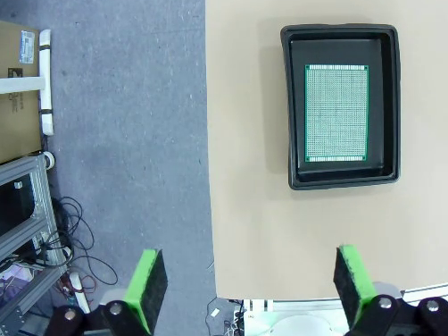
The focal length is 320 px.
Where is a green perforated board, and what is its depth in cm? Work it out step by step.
Position in the image: (336, 88)
Edges: (337, 65), (337, 161)
Size in the image = 161 - 65 = 96 px
True size ≈ 11.9 cm
Depth = focal length × true size / size in the image = 320 × 11.9 / 96 = 39.7 cm
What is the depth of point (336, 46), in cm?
36.6
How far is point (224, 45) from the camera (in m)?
0.374
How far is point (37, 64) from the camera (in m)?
1.243
